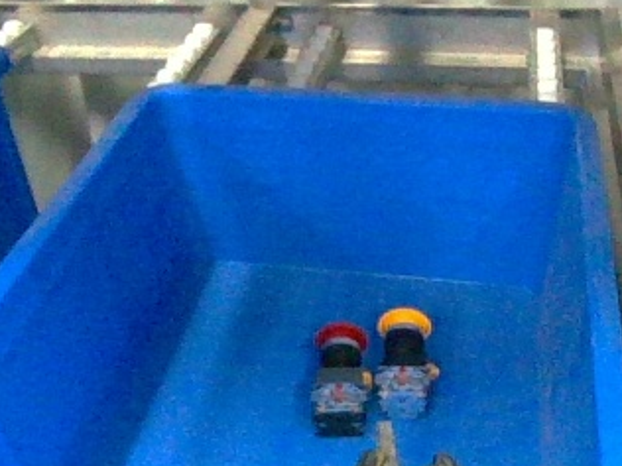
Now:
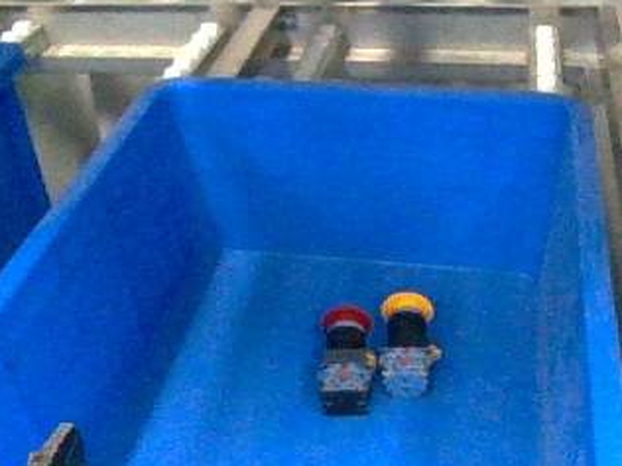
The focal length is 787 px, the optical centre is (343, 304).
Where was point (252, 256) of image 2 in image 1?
[244, 268]
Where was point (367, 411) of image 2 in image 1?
[362, 434]
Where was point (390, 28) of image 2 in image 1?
[388, 30]
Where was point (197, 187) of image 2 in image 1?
[188, 196]
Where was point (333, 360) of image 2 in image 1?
[327, 380]
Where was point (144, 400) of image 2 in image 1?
[132, 419]
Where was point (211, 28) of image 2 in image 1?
[205, 29]
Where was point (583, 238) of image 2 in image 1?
[587, 257]
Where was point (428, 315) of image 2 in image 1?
[426, 332]
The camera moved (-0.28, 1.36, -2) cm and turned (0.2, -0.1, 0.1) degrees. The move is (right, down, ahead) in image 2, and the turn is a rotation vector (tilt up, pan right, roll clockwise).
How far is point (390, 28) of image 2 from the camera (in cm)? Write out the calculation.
In image 1: (388, 30)
Lens distortion: small
With the camera's turn undone = (388, 30) rotated by (-0.2, 0.1, -0.1) degrees = (389, 33)
Parallax in y = 33 - 28 = 5 px, too small to triangulate
Depth ≈ 102.2 cm
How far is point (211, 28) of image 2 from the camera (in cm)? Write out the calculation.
In image 1: (205, 29)
Lens distortion: small
With the camera's turn undone = (205, 29) rotated by (-0.2, 0.1, -0.1) degrees = (206, 32)
Parallax in x = 206 - 211 = -5 px, too small to triangulate
Depth ≈ 104.0 cm
